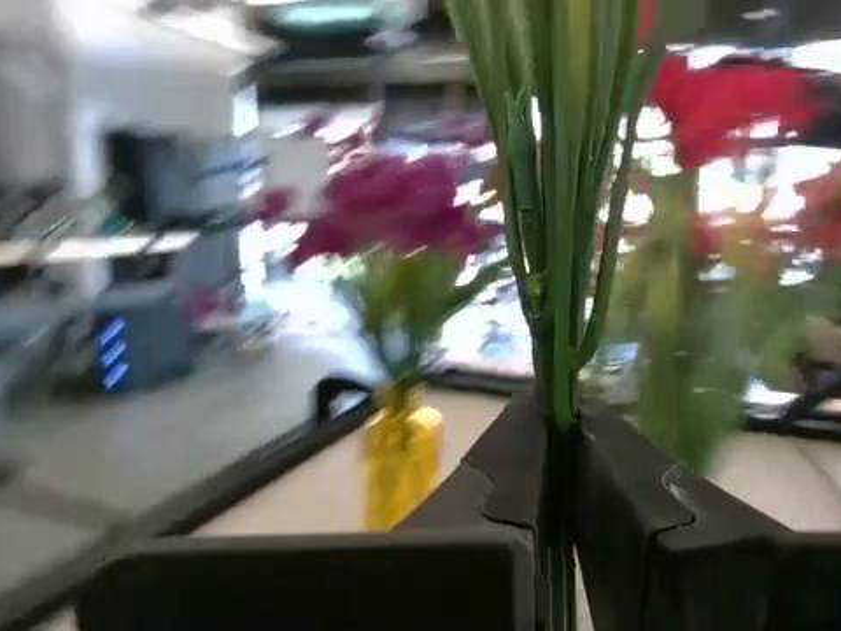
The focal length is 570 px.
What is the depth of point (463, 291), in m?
0.384
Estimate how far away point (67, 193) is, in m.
2.871
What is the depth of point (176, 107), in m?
3.351
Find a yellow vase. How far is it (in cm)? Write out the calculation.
Position in the image: (405, 426)
Opposite edges: (365, 461), (439, 458)
Size in pixels = √((439 − 365)² + (461 − 458)²) = 74 px
Real size ≈ 5.8 cm
Distance = focal length × real size / size in pixels = 570 × 5.8 / 74 = 44.7 cm
